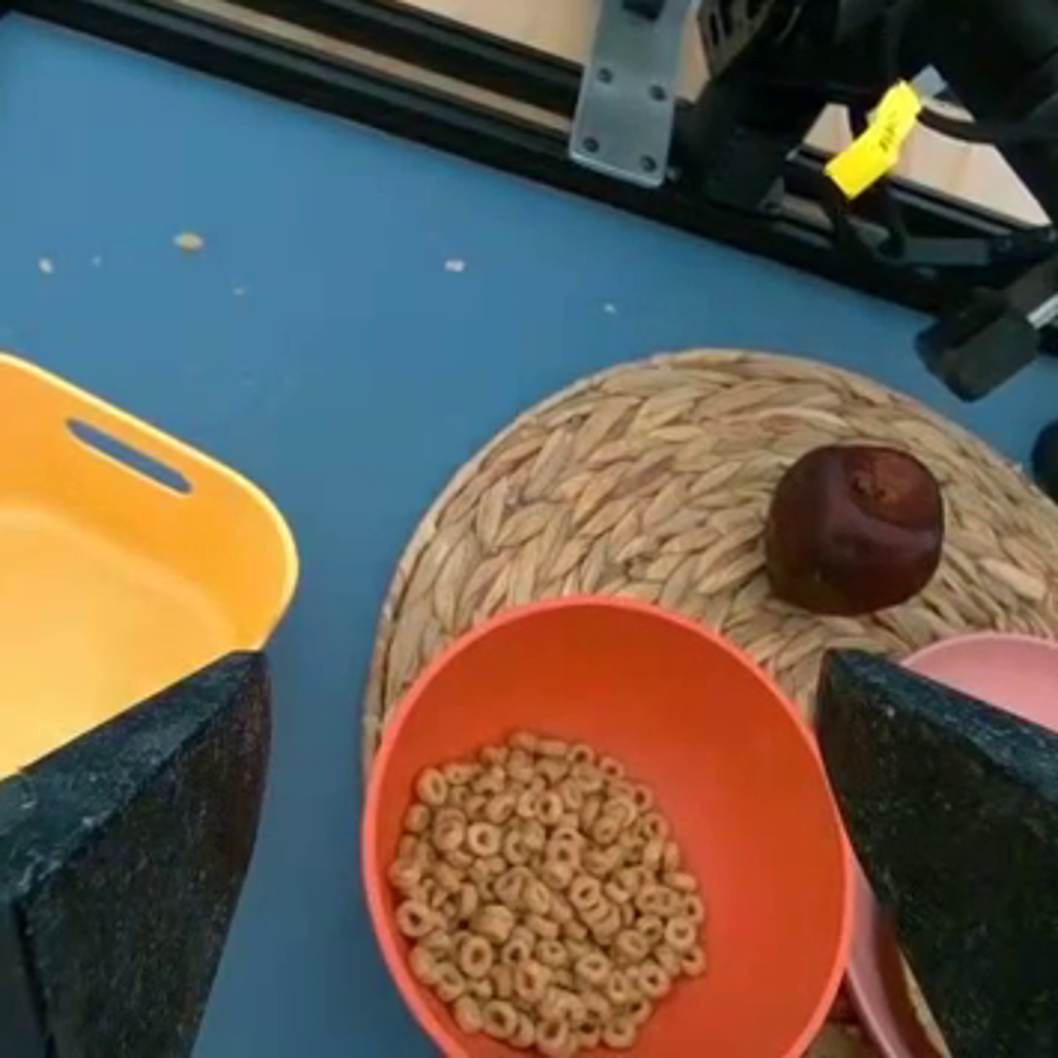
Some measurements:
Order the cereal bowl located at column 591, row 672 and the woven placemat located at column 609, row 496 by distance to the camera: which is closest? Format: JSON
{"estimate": "cereal bowl"}
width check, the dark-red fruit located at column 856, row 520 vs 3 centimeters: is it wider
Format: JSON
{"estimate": true}
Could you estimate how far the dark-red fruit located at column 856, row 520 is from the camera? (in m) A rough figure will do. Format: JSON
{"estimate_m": 0.35}
